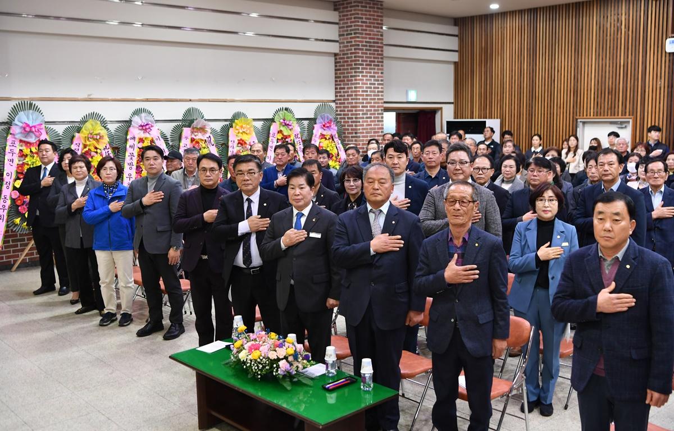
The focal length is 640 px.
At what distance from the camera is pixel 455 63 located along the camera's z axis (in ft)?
50.6

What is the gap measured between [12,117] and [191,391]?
5.79 meters

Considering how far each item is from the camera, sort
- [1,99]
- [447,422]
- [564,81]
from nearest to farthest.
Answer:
[447,422] < [1,99] < [564,81]

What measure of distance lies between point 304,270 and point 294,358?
2.18ft

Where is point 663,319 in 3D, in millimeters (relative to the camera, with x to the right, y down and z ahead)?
(1430, 457, 2818)

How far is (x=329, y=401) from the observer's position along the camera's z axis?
3.57m

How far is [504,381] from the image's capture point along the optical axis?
397 centimetres

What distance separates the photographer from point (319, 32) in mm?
12500

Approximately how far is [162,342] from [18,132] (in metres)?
4.38

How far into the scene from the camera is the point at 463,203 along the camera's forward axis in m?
3.44

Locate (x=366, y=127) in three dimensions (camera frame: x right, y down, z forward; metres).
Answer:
(0.59, -1.77, 12.84)

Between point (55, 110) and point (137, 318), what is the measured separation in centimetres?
412

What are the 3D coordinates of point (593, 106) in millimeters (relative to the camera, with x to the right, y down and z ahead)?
(5348, -2279, 13406)

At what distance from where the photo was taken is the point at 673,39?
39.6 feet

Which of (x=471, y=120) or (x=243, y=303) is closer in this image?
(x=243, y=303)

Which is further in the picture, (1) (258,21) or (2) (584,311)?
(1) (258,21)

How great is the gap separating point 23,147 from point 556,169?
22.7ft

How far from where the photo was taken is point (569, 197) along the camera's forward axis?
20.2 ft

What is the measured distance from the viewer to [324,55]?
1278 centimetres

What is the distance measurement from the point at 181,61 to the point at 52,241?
431cm

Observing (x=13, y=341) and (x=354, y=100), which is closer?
(x=13, y=341)

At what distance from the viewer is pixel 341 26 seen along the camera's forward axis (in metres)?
12.7

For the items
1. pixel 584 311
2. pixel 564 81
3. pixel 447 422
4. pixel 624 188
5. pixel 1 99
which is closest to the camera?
pixel 584 311
